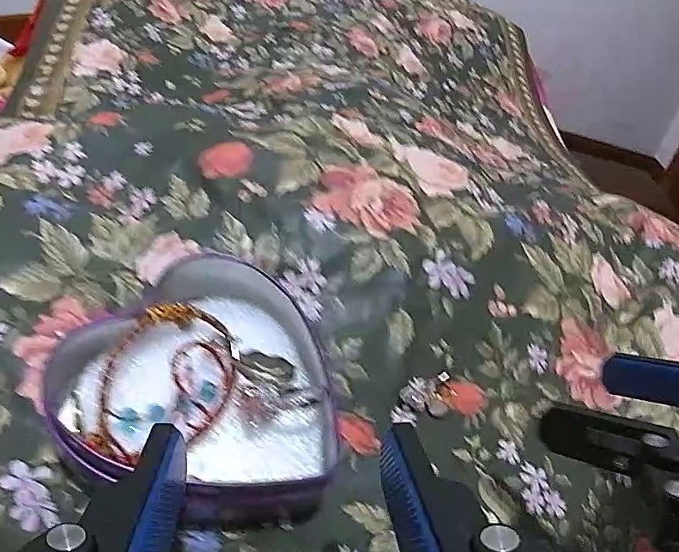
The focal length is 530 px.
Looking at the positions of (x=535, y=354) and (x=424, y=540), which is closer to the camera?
(x=424, y=540)

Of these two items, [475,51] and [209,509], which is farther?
[475,51]

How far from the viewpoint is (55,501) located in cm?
14.0

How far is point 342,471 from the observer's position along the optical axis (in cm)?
18.5

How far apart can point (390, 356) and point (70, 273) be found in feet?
0.473

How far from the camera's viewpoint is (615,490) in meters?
0.213

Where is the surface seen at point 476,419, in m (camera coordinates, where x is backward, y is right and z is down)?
(-0.223, 0.062, 0.063)

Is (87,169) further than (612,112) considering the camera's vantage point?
No

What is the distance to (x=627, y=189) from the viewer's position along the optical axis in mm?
1869

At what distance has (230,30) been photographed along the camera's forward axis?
1.863ft

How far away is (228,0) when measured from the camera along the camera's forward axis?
59.0 cm

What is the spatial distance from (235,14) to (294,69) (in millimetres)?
154

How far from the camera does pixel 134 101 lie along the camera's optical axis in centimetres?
43.2

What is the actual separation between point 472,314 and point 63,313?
185 mm

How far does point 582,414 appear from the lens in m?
0.163

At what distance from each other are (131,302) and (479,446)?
6.23 inches

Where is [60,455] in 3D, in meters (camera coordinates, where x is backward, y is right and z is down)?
(-0.154, -0.094, 0.061)
